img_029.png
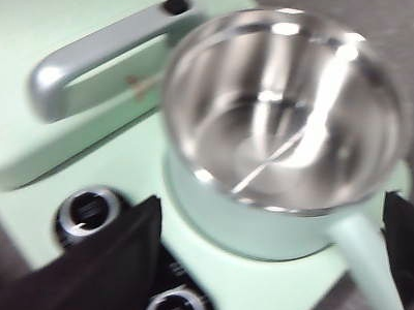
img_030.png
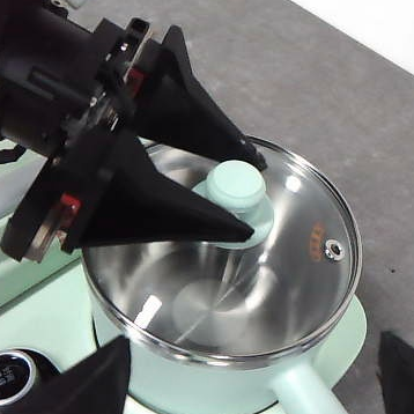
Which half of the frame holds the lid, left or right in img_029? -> left
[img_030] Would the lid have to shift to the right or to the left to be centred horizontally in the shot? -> left
